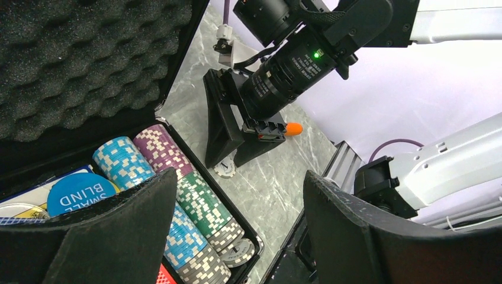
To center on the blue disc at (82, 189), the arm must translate left.
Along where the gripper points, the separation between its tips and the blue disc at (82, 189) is 2 cm.
